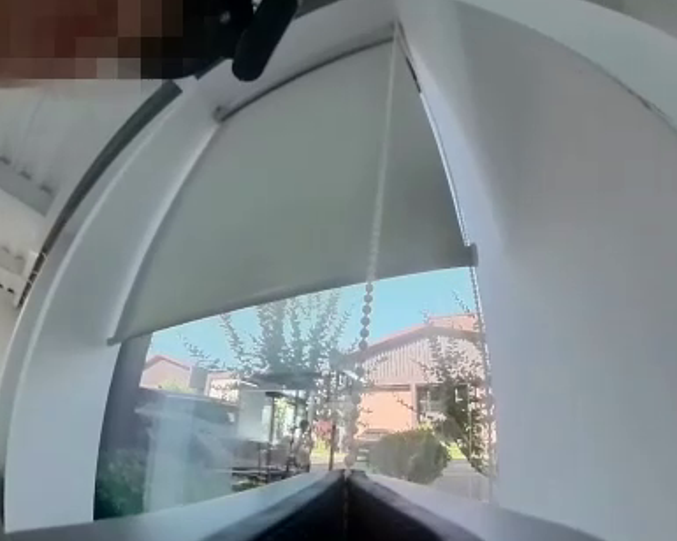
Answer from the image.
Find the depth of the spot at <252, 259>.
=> 0.400 metres
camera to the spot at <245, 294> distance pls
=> 0.368 metres
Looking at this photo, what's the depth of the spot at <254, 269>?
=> 0.386 metres
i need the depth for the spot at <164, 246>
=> 0.580 metres
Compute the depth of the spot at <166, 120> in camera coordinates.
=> 0.804 metres
